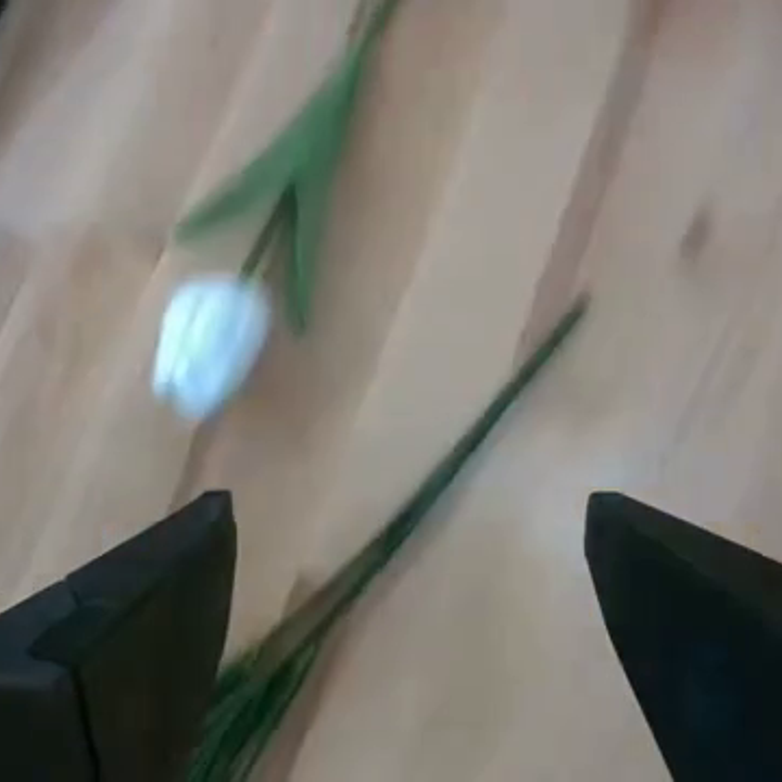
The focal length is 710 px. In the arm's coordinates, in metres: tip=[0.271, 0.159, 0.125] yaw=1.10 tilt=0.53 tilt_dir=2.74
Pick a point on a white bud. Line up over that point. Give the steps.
White bud: pixel (218, 318)
Going straight down, the gripper lands at: (399, 524)
Error right in the picture ≈ -0.056 m
Error up in the picture ≈ 0.064 m
Picture right, in the arm's axes = (cos(yaw), sin(yaw)) = (cos(1.10), sin(1.10)) = (0.454, 0.891)
Picture up, in the arm's axes = (-sin(yaw), cos(yaw)) = (-0.891, 0.454)
Move = error right * picture right + error up * picture up = -0.056 * (0.454, 0.891) + 0.064 * (-0.891, 0.454) = (-0.082, -0.021) m
Target = tip + move = (0.271, 0.159) + (-0.082, -0.021) = (0.189, 0.138) m
Distance to move = sqrt((-0.082)^2 + (-0.021)^2) = 0.085 m
Already lined up (within 0.02 m)? 0.085 >= 0.02, so no
